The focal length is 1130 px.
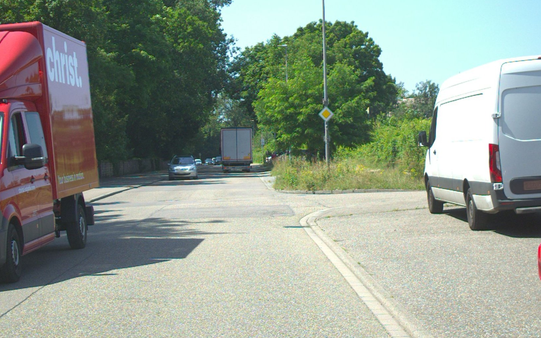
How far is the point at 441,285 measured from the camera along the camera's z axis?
11958mm

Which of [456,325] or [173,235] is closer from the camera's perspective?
[456,325]

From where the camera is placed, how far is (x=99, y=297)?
11.6 meters

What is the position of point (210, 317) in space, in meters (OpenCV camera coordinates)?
(-0.54, 1.33, 10.23)

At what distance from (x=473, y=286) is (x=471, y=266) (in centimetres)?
173

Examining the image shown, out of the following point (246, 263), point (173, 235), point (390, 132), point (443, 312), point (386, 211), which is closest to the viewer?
point (443, 312)

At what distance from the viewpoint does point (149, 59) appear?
3002 inches

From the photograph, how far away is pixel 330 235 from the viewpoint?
769 inches

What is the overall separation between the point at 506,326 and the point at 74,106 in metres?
9.38

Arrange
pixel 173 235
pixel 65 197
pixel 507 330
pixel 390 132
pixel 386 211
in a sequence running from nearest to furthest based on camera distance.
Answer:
pixel 507 330, pixel 65 197, pixel 173 235, pixel 386 211, pixel 390 132

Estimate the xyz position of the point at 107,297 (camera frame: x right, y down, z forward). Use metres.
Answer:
(-1.68, 1.31, 11.60)

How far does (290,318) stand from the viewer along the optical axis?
10203 mm

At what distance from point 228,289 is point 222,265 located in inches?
97.4

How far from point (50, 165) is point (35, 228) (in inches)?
33.2

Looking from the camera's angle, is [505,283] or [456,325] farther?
[505,283]

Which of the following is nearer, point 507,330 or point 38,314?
point 507,330

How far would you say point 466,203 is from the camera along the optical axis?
19895mm

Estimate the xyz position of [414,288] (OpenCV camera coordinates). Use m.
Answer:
(1.50, 1.25, 11.84)

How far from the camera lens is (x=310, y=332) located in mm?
9381

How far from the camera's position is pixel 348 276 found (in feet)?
43.8

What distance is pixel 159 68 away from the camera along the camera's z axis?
7790cm

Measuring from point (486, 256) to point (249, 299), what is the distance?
13.6 ft

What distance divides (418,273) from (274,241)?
5.56 metres
